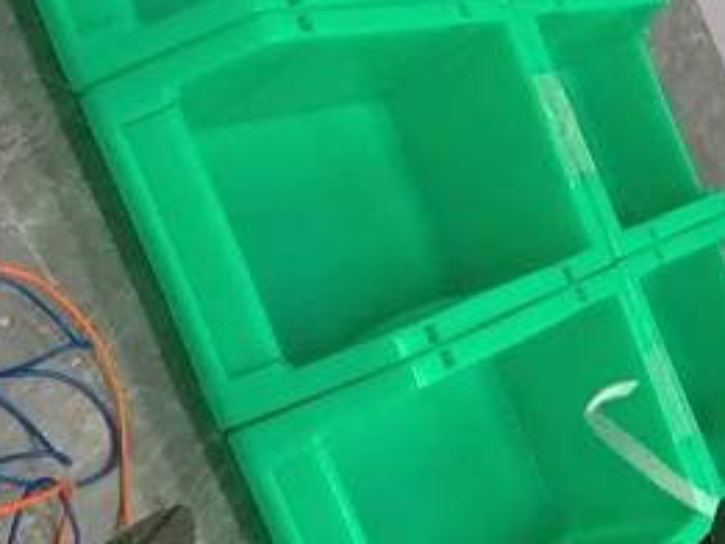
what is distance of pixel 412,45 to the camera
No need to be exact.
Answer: 437 mm
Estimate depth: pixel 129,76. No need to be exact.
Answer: 367 mm
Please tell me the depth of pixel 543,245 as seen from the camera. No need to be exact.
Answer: 465 mm
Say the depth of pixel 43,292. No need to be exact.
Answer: 369 mm
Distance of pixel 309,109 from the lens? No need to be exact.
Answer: 470 mm
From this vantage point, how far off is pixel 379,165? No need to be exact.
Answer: 494 mm
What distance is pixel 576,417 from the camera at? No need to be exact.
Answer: 474 mm
